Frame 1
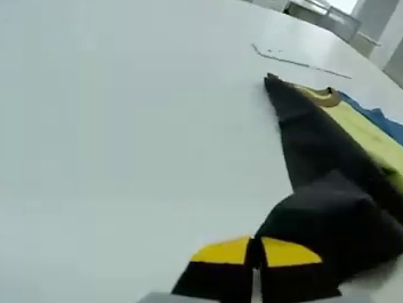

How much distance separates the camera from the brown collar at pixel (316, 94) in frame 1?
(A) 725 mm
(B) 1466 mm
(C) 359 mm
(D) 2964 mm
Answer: (C) 359 mm
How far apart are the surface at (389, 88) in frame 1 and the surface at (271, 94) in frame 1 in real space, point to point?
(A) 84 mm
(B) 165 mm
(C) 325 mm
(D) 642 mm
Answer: (D) 642 mm
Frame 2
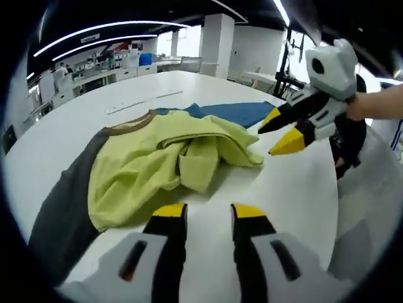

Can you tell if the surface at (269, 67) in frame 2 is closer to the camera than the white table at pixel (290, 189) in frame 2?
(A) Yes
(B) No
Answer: (B) No
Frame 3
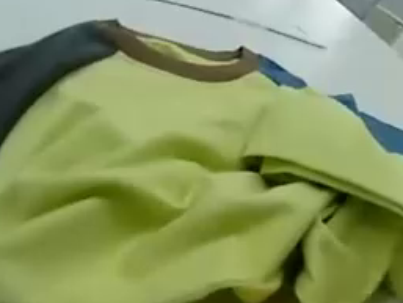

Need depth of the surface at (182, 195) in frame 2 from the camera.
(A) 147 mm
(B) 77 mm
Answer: (A) 147 mm
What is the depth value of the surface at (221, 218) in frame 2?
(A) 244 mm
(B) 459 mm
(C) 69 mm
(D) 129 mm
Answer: (D) 129 mm
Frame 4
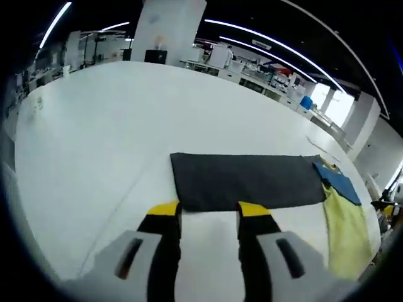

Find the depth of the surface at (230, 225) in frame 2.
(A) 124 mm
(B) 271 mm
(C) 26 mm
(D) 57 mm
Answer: (A) 124 mm
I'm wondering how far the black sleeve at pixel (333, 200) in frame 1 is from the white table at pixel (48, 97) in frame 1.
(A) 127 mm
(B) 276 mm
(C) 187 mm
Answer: (B) 276 mm
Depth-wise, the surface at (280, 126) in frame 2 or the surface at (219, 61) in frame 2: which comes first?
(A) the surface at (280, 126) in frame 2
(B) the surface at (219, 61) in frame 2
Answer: (A) the surface at (280, 126) in frame 2
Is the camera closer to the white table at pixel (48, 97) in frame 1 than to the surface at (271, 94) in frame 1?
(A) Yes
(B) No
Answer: (A) Yes
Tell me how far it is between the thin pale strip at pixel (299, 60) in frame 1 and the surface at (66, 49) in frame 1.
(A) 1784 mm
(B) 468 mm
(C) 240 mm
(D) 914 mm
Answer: (B) 468 mm
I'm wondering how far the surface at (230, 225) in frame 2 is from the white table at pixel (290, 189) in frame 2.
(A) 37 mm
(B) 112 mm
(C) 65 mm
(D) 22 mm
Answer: (B) 112 mm
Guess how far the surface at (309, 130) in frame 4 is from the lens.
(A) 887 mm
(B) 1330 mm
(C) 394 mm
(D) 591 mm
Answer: (D) 591 mm
